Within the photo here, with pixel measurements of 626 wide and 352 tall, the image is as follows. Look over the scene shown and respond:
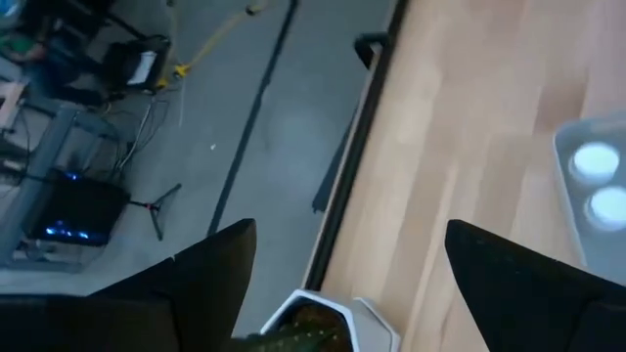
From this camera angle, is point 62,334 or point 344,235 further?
point 344,235

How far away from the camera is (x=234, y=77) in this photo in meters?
2.302

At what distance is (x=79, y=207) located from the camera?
2.114 meters

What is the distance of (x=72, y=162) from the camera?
2.420 metres

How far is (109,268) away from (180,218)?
0.755 m

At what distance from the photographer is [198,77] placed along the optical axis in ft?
8.304

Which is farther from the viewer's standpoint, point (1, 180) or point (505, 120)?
point (1, 180)

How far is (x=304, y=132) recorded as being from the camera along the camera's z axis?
1.797m

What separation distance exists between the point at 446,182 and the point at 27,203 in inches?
97.80

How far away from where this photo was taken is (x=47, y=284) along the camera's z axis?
2574 mm

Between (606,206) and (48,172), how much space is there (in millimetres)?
2713

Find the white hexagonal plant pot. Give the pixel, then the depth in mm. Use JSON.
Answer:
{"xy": [328, 318], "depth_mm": 365}

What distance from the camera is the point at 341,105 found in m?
1.731

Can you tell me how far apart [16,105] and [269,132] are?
165.5cm

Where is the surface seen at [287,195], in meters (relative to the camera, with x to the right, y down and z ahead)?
(-0.156, 0.086, 1.719)

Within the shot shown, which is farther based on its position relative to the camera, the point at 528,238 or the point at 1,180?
the point at 1,180

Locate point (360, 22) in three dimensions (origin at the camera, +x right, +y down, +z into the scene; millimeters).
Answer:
(263, -932, 1868)

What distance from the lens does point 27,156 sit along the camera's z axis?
2320mm
